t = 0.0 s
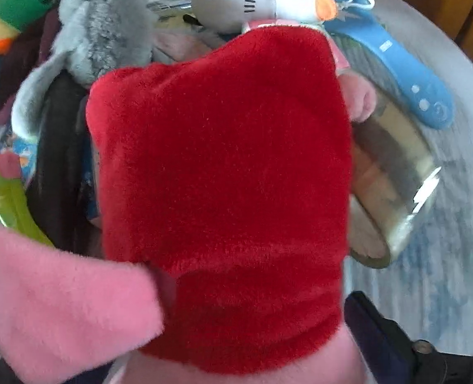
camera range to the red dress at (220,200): 5.6 cm.
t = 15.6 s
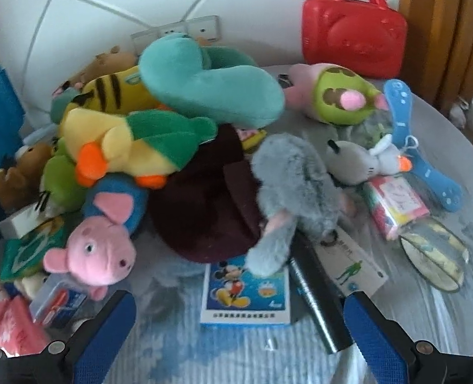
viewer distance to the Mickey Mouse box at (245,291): 27.1 cm.
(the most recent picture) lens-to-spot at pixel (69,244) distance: 26.0 cm.
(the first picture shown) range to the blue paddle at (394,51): 17.5 cm.
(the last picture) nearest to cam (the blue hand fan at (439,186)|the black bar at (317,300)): The black bar.
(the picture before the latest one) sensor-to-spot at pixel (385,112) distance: 9.4 cm.
